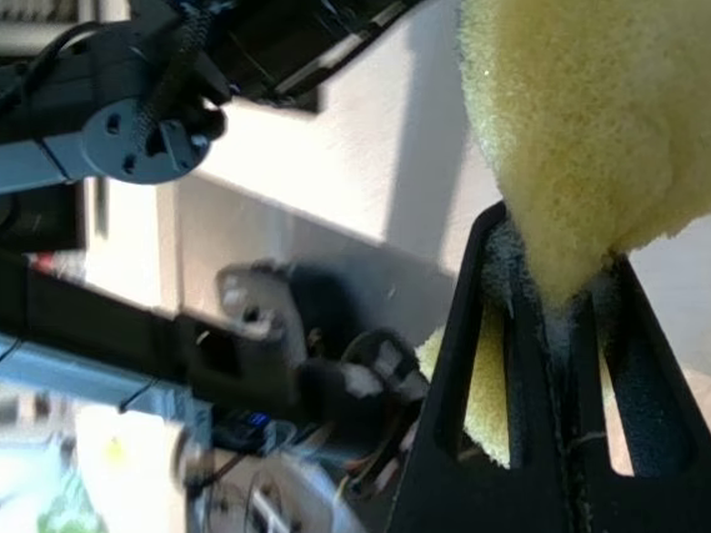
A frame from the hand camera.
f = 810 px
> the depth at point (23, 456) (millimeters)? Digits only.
2084
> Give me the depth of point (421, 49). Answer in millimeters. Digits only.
659
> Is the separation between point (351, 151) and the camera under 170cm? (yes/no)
Yes
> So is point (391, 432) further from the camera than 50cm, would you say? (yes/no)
Yes
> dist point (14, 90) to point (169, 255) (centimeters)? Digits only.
89.0
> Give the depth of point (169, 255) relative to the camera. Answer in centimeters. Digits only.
129.8
